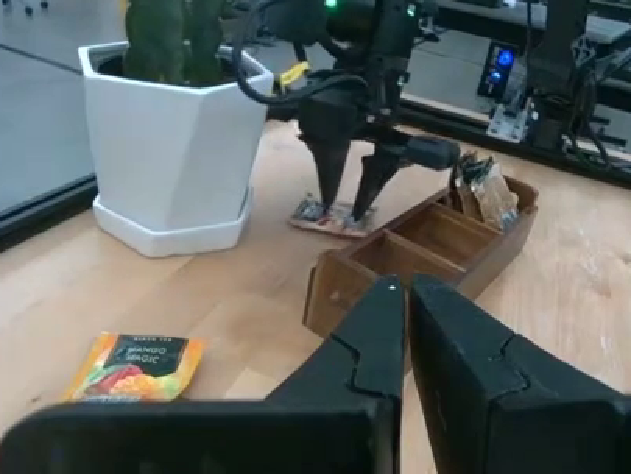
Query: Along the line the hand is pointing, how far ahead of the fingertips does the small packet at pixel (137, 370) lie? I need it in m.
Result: 0.139
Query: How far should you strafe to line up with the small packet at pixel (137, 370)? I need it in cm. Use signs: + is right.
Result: -13.5
